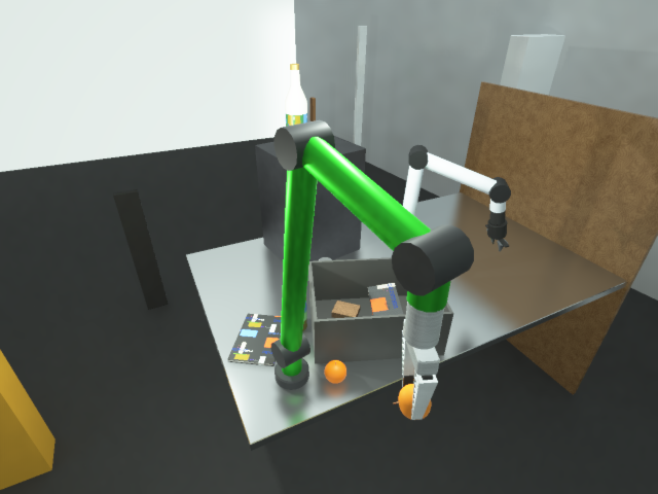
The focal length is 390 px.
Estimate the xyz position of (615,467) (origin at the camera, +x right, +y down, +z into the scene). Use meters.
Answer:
(1.168, 0.900, 1.594)

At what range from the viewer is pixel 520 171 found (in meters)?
1.868

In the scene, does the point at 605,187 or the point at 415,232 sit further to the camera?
the point at 605,187

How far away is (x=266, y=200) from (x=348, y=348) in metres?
0.717

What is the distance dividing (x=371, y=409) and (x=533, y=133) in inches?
57.41

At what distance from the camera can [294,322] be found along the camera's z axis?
37.91 inches

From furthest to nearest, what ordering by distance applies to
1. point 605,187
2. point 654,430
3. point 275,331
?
point 654,430
point 605,187
point 275,331

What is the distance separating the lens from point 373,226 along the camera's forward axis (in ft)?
1.871

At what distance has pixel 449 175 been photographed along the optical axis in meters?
1.219

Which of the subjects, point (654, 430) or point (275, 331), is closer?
point (275, 331)

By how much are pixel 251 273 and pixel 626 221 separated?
1.467m

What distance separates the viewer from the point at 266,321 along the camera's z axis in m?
1.315

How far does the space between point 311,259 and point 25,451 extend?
4.223ft

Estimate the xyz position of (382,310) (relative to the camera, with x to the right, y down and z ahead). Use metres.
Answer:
(0.168, 0.197, 1.219)

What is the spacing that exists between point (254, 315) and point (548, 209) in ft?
4.568

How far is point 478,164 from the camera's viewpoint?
2091 mm

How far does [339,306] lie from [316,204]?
390 millimetres

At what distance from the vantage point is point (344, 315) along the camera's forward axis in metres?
1.319

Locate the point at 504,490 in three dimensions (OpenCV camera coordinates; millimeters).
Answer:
(680, 943, 1516)

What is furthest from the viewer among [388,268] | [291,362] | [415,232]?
[388,268]

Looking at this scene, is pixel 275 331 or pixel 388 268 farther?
pixel 388 268

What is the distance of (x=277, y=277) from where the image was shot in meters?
1.543

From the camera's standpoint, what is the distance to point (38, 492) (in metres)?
1.495
